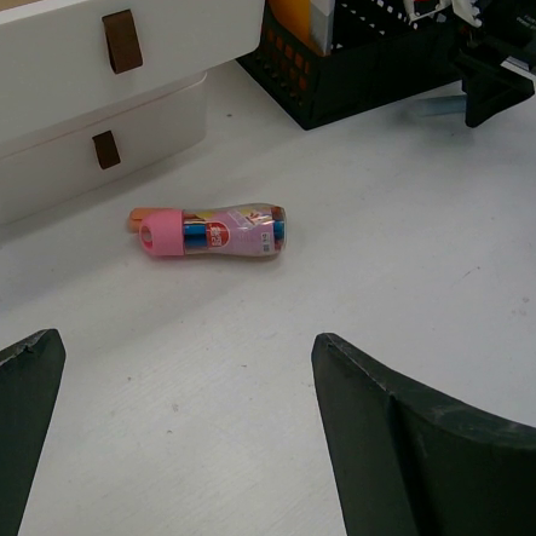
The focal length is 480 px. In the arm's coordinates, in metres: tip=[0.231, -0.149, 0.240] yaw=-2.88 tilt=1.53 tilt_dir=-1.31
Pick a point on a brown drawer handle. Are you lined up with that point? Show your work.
Brown drawer handle: pixel (121, 35)
Where the gripper would land if it went straight down: (194, 508)
Error right in the picture: about -0.050 m
Error up in the picture: about 0.244 m
Picture right, in the arm's axes = (cos(yaw), sin(yaw)) = (cos(-2.88), sin(-2.88)) = (-0.966, -0.259)
Picture up, in the arm's axes = (-sin(yaw), cos(yaw)) = (0.259, -0.966)
Move = error right * picture right + error up * picture up = -0.050 * (-0.966, -0.259) + 0.244 * (0.259, -0.966) = (0.111, -0.223) m
Target = tip + move = (0.231, -0.149) + (0.111, -0.223) = (0.342, -0.372) m
Length of the move = sqrt(0.111^2 + (-0.223)^2) = 0.249 m
Lined up (within 0.02 m)? 0.249 >= 0.02, so no
